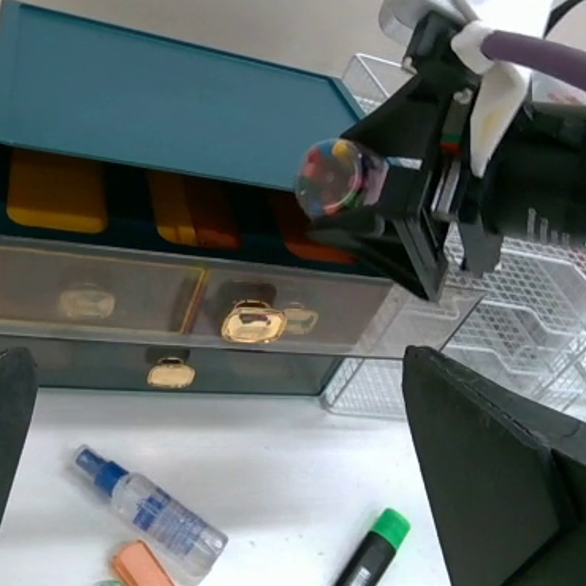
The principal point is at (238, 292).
Compute the position of the bottle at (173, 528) relative to the camera in centimeters. Axis convention: x right, y down, z forward.
Answer:
(-4.8, 17.1, 44.8)
